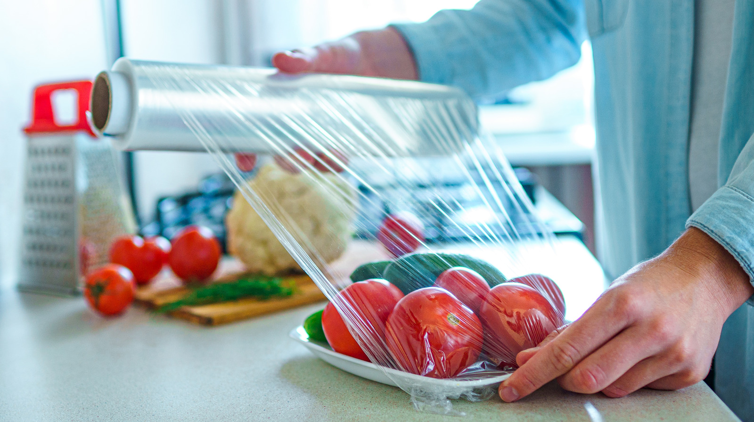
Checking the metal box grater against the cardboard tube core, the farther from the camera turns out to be the metal box grater.
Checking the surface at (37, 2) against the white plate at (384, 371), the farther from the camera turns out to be the surface at (37, 2).
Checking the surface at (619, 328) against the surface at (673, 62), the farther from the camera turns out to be the surface at (673, 62).
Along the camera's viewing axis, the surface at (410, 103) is 27.4 inches out.
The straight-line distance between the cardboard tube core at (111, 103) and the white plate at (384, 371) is 10.6 inches.
